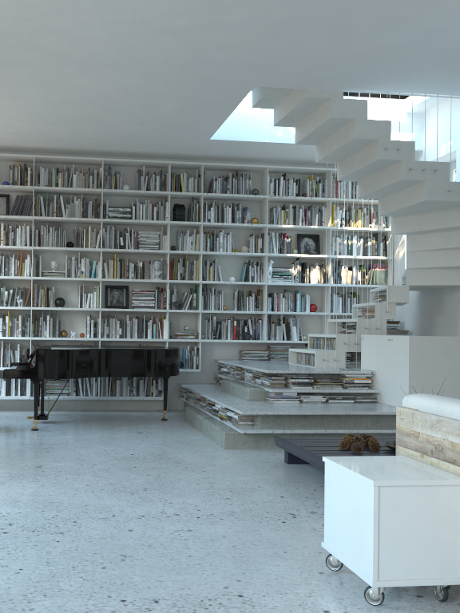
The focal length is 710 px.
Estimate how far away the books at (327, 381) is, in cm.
709.4
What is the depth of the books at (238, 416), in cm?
646.8
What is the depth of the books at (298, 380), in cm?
704.3
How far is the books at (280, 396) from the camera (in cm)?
691.4
